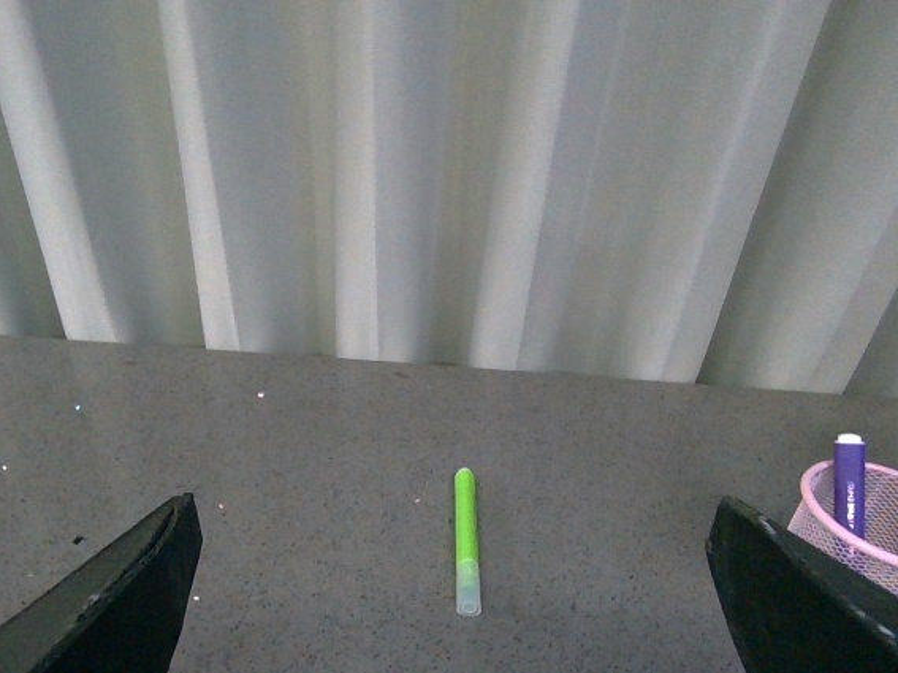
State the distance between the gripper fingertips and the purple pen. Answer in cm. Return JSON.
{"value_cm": 39.4}
